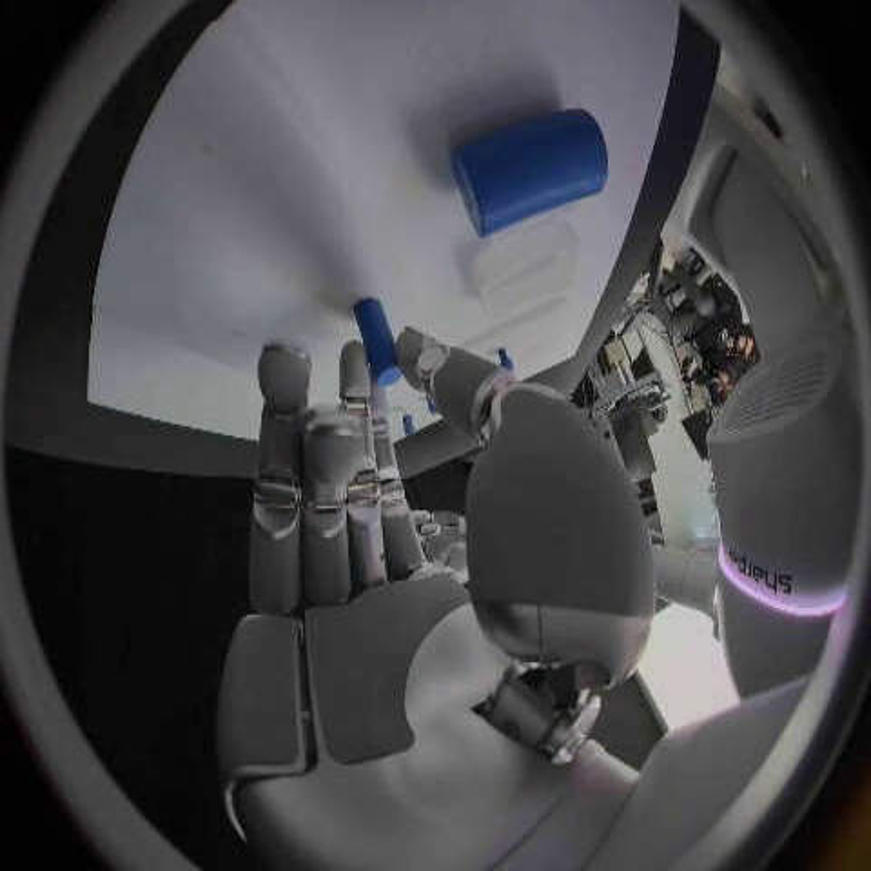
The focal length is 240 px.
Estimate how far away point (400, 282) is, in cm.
13.6
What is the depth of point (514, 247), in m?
0.13
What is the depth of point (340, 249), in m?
0.10
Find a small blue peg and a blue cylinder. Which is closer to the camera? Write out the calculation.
Small blue peg: at (376, 342), depth ≈ 12.2 cm
Blue cylinder: at (530, 169), depth ≈ 6.8 cm
Comparison: 6.8 < 12.2
Answer: blue cylinder
